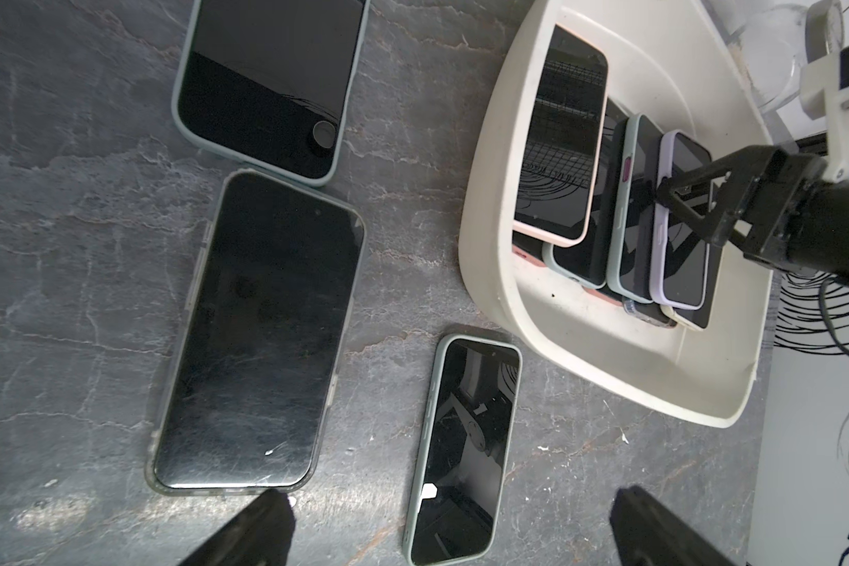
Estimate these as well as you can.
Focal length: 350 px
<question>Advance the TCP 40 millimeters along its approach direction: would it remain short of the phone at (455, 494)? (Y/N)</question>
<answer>Y</answer>
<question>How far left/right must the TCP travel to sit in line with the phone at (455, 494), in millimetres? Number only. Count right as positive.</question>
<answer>+4</answer>
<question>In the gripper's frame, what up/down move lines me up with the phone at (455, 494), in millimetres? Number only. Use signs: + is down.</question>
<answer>+136</answer>
